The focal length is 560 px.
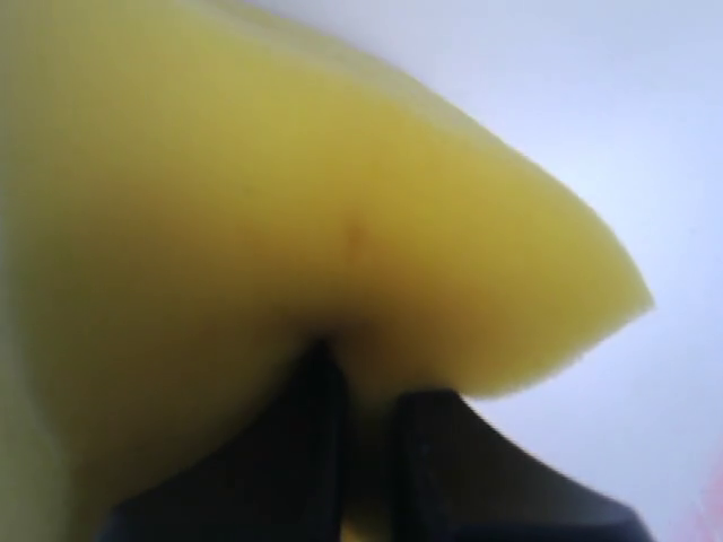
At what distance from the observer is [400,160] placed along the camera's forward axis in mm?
117

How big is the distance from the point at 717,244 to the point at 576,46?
0.071 meters

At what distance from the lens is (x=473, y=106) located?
12.6cm

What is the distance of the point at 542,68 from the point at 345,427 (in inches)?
3.61

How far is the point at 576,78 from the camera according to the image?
0.128 metres

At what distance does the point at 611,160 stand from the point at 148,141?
0.106 m

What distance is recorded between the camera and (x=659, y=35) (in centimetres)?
12.8

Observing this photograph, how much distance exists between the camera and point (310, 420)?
0.080 meters

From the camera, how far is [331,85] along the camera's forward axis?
11.1cm

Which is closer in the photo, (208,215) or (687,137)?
(208,215)

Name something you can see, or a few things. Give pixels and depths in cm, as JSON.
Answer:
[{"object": "sponge", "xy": [281, 191], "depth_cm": 11.3}]

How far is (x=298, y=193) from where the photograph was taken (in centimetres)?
11.3

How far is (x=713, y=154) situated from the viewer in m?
0.142

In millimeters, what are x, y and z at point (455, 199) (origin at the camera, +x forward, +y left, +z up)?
(122, -21, 11)

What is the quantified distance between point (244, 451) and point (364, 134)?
2.64 inches

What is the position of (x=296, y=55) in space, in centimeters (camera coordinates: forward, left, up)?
(10.9, 1.2, 3.8)

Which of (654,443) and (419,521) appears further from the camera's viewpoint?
(654,443)
